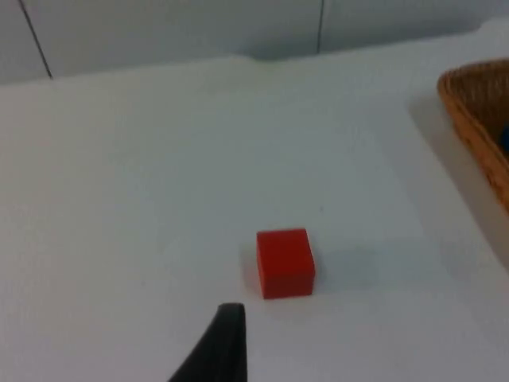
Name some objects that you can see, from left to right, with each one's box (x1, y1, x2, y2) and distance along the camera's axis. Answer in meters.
1. red cube: [257, 228, 315, 299]; 0.444 m
2. brown wicker basket: [437, 59, 509, 212]; 0.631 m

